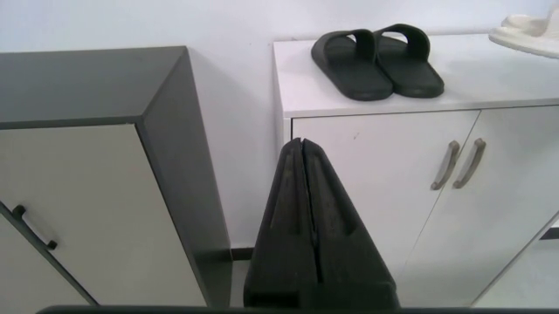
Guess how far point x=88, y=245 is from the lens. Tell me briefly. Around 481 mm.
which one closer to camera, point x=472, y=164 or point x=201, y=296? Tell me briefly. Point x=472, y=164, it seems.
What depth does the camera see point x=292, y=71 at? Tell me briefly. Approximately 392 mm.
Looking at this photo, is point x=258, y=208 or point x=104, y=156 farther from where the picture was taken? Answer in a sentence. The farther one is point x=258, y=208.
